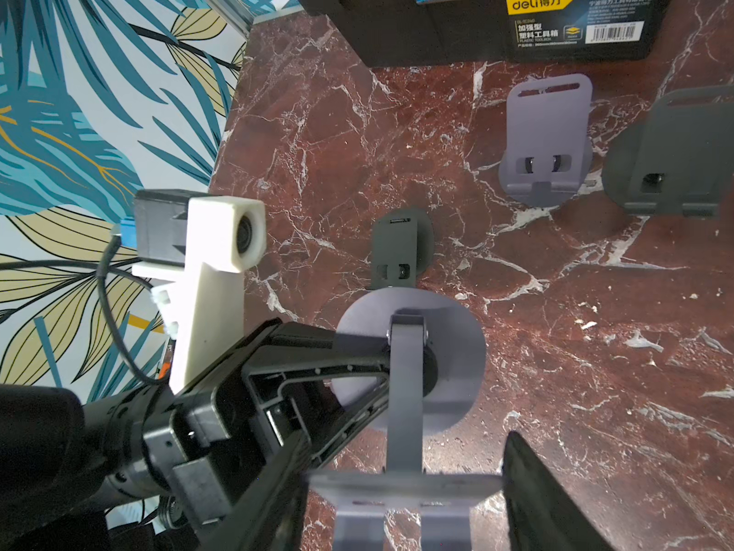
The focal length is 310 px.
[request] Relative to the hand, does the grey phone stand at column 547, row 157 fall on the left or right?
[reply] right
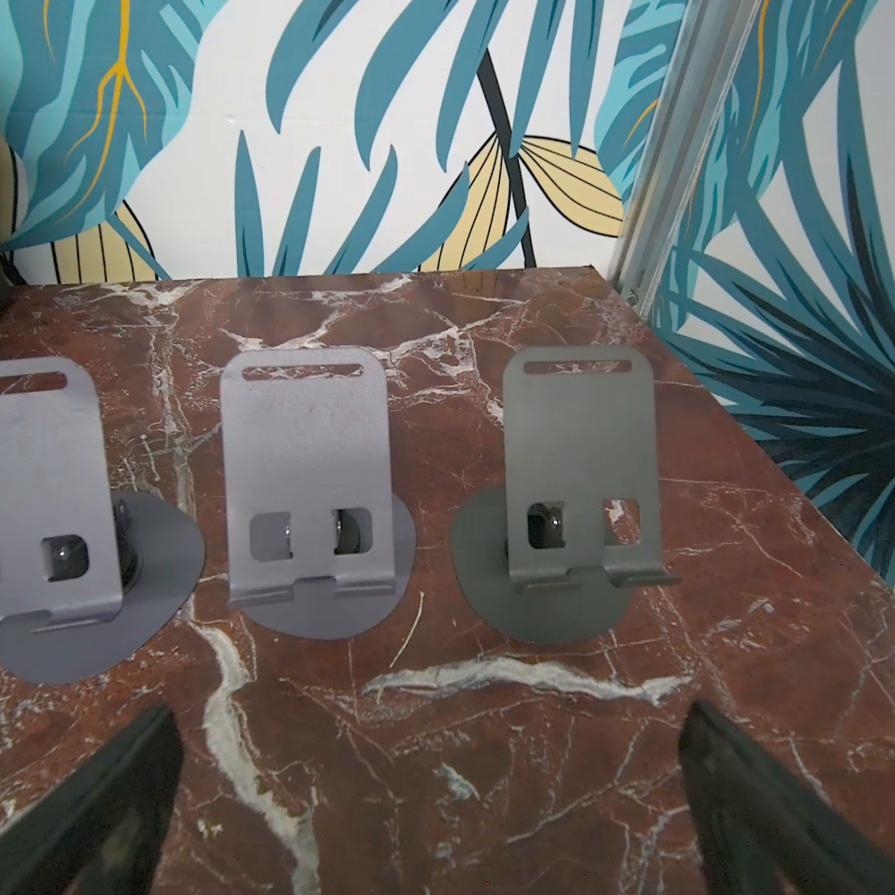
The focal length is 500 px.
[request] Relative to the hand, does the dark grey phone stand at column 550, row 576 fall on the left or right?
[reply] right
